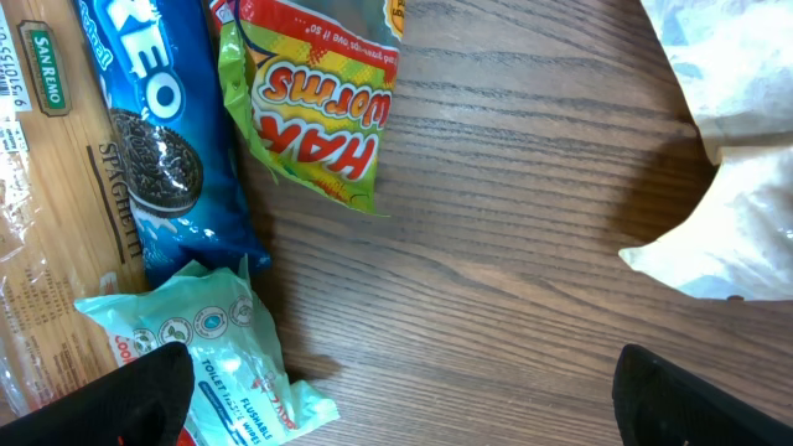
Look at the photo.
If the next step is backing off from the Oreo pack, which way, right or left in the camera image, should the gripper head?
A: left B: right
-> B: right
If the gripper shifted slightly left, as seen from its camera, would its distance to the teal packet seen at 205,311 become smaller or larger?
A: larger B: smaller
-> B: smaller
Which half of a non-mirrored copy of this photo contains the Oreo pack, right or left?
A: left B: right
-> A: left
Is less or more of the teal packet seen at 205,311 found on the photo's right half than on its left half?
A: less B: more
-> A: less
